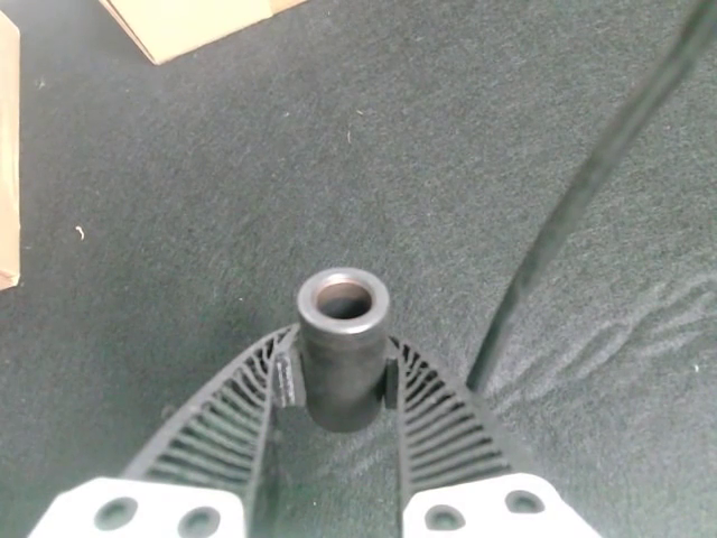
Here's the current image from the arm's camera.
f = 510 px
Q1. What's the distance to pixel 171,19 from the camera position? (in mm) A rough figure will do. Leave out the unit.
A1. 216

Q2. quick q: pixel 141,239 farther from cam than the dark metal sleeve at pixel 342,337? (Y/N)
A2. Y

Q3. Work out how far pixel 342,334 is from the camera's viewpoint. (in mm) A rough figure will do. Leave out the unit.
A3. 102

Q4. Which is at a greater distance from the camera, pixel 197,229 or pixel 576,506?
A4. pixel 197,229

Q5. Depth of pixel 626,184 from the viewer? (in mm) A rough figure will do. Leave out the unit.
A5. 175

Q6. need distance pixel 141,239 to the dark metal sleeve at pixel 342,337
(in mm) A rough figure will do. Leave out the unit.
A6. 136

